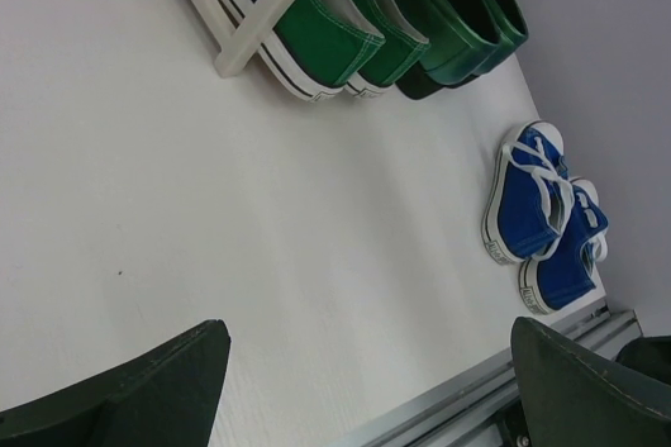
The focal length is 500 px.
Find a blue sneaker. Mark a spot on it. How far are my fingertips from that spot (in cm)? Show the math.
Where the fingertips would meet: at (367, 331), depth ≈ 14.9 cm
Blue sneaker: at (531, 194), depth ≈ 54.8 cm
Ahead = object depth - fingertip depth = 54.8 - 14.9 = 39.9 cm
Right of the fingertips ≈ 18.4 cm
Down from the fingertips ≈ -10.1 cm
Total distance = √(ahead² + right² + down²) = √(39.9² + 18.4² + (-10.1)²) = 45.1 cm
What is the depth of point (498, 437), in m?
0.487
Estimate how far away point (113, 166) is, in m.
0.321
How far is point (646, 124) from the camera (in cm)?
69.8
